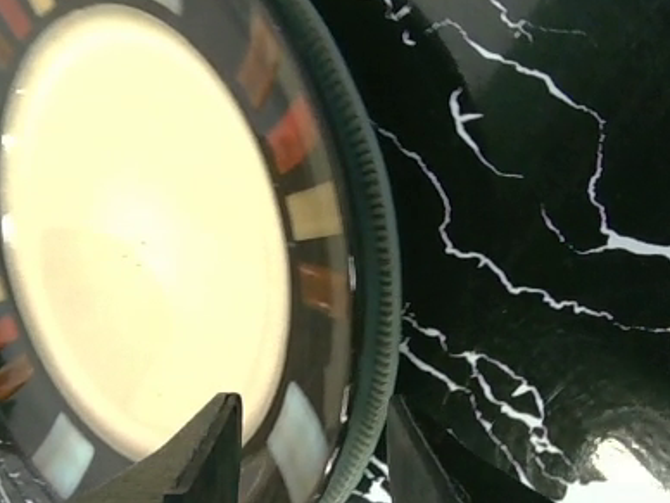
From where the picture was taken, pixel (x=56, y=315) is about 11 in away.
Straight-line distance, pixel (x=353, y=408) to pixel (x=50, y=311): 6 in.
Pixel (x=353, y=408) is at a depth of 6 in.
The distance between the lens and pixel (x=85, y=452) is 10 in.
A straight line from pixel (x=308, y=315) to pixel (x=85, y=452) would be 6 in long.
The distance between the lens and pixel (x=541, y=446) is 7 in.
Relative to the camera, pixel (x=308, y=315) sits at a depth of 7 in.
